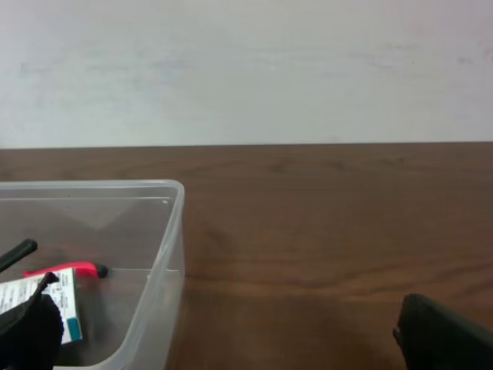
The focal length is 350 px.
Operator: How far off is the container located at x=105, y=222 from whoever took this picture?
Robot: 334 millimeters.
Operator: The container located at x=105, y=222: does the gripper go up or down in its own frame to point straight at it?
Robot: Down.
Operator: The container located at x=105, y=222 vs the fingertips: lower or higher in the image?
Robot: Higher.
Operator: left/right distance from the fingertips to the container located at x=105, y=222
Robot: Left by 116 millimeters.
